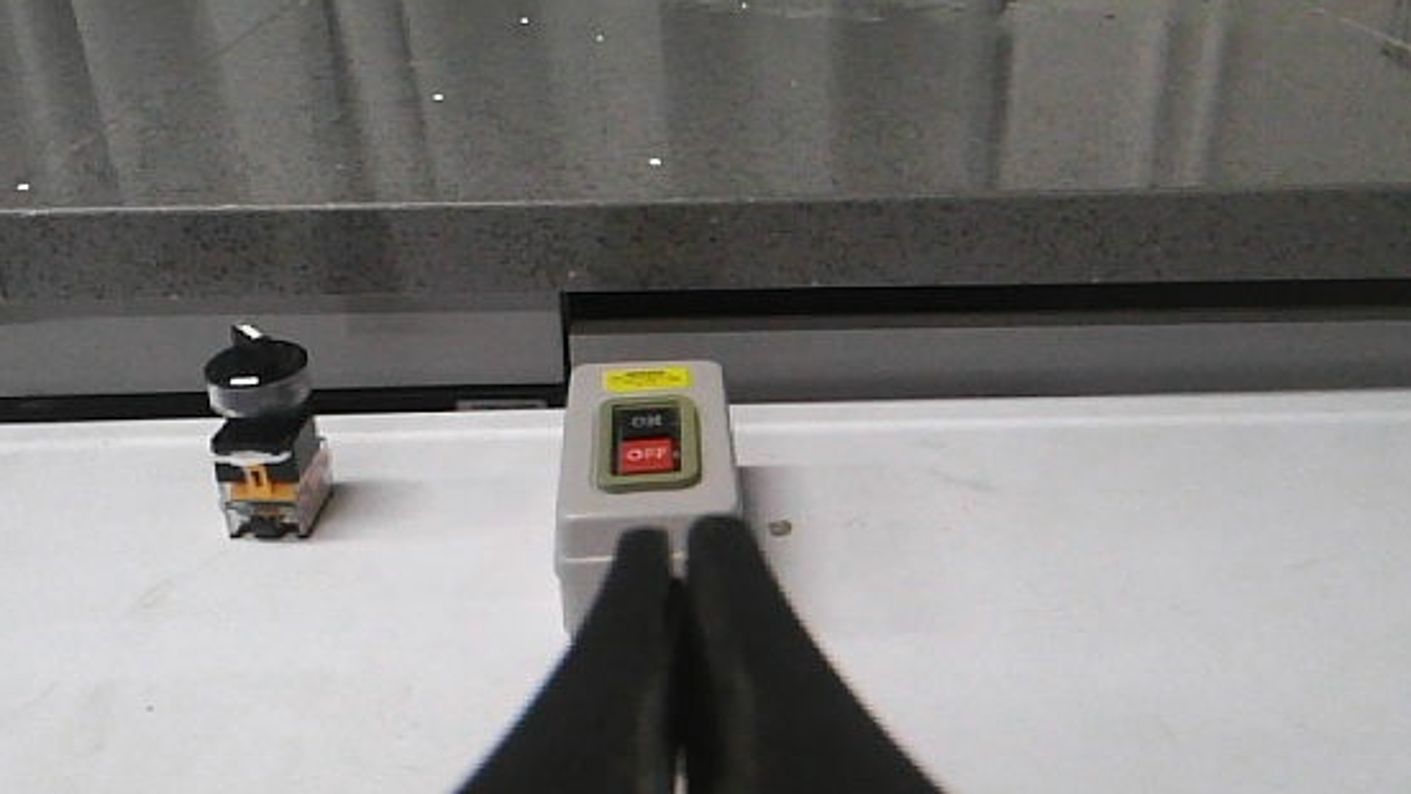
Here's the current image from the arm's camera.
Q1. how long is the black-knobbed selector switch actually, not in the image
I need it in m. Reply in plain English.
A1. I'd guess 0.077 m.

Q2. Depth to the black-knobbed selector switch, please. I need it in m. Reply in plain English.
A2. The camera is 0.437 m from the black-knobbed selector switch.

